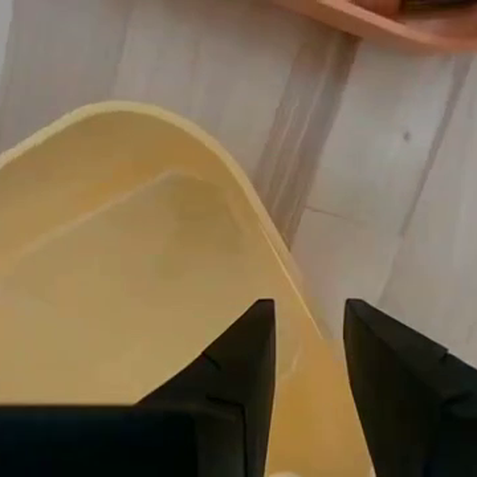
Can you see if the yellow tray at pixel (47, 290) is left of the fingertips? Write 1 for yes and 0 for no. 1
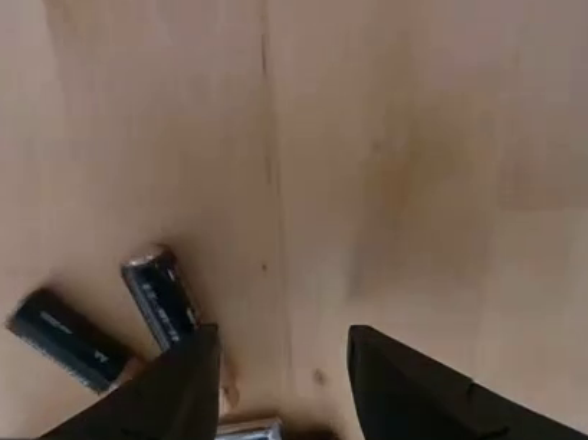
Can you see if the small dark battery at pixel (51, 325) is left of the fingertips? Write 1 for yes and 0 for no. 1
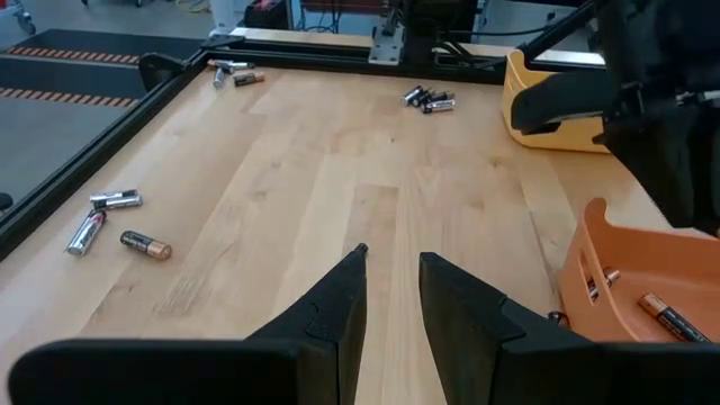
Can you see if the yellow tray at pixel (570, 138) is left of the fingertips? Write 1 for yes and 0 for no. 0
